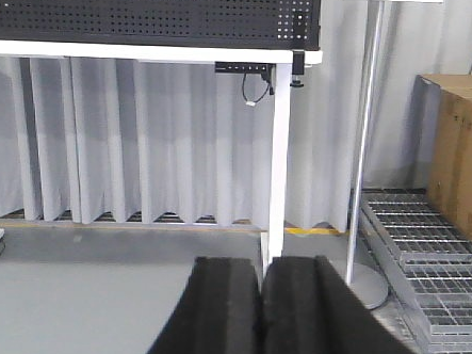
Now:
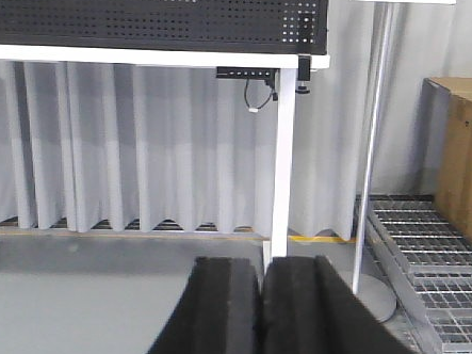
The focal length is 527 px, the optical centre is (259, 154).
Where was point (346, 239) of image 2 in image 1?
[342, 231]
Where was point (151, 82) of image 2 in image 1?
[153, 79]
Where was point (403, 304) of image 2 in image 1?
[394, 290]
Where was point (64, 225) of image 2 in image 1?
[68, 217]
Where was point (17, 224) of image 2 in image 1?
[23, 216]
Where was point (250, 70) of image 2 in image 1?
[247, 65]
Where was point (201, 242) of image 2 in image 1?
[201, 234]
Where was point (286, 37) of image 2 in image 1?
[281, 34]
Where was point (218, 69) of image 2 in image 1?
[217, 64]
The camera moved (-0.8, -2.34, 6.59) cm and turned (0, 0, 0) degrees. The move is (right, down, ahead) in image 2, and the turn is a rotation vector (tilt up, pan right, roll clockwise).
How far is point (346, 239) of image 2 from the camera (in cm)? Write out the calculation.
Same point in image 1: (342, 231)
Lens distortion: small
With the camera's turn undone = (342, 231) rotated by (0, 0, 0) degrees = (342, 231)
Disparity in y = 231 − 239 = -8 px, too small to triangulate
Estimated depth ≈ 206.6 cm
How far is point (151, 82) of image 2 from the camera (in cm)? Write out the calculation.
Same point in image 1: (153, 79)
Lens distortion: small
With the camera's turn undone = (153, 79) rotated by (0, 0, 0) degrees = (153, 79)
Disparity in y = 79 − 82 = -3 px, too small to triangulate
Estimated depth ≈ 188.2 cm
